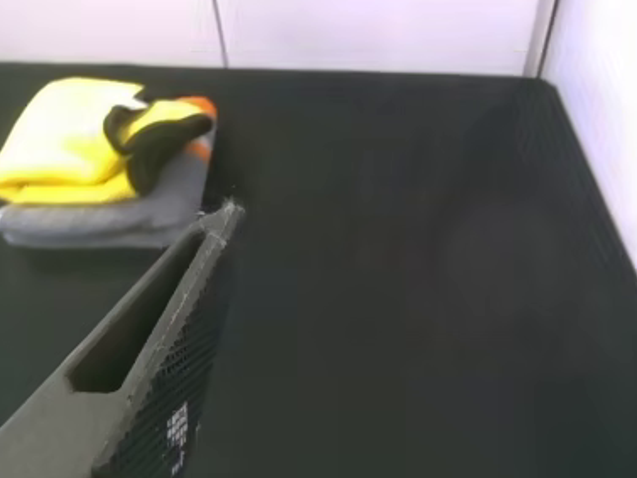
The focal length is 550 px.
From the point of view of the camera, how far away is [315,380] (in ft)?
1.327

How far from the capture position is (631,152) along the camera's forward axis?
0.475 m

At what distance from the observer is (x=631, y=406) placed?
0.366m

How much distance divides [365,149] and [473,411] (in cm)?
32.9

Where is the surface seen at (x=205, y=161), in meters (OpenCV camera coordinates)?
(-0.107, -0.075, 0.556)

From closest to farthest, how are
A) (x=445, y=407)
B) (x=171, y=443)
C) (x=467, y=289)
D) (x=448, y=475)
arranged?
(x=171, y=443) < (x=448, y=475) < (x=445, y=407) < (x=467, y=289)

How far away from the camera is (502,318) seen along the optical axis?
431 millimetres

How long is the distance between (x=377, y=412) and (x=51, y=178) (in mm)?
332

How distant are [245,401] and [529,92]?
0.531 meters

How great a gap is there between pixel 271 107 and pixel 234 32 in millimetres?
129

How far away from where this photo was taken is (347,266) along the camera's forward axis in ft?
1.591

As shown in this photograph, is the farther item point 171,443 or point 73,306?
point 73,306

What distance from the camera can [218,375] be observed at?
1.363 feet

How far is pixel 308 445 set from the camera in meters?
0.369

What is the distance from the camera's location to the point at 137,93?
0.542 m

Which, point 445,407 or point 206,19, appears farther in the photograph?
point 206,19

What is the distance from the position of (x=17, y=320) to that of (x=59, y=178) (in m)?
0.119

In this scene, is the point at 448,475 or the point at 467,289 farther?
the point at 467,289

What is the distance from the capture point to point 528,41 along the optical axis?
2.286 feet

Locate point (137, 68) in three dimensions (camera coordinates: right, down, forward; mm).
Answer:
(-233, -224, 769)

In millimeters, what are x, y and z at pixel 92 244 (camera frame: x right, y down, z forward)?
(-193, 5, 509)

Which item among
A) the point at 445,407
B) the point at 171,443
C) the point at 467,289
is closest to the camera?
the point at 171,443

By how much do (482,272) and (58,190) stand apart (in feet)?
1.206
